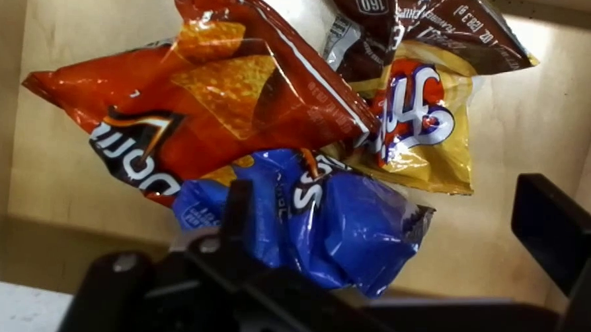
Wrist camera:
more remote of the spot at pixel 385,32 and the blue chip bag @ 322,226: spot at pixel 385,32
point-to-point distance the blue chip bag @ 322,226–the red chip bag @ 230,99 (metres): 0.069
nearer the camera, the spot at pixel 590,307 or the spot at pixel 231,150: spot at pixel 590,307
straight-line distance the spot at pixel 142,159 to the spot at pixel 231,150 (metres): 0.041
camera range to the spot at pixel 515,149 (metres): 0.289
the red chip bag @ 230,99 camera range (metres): 0.213
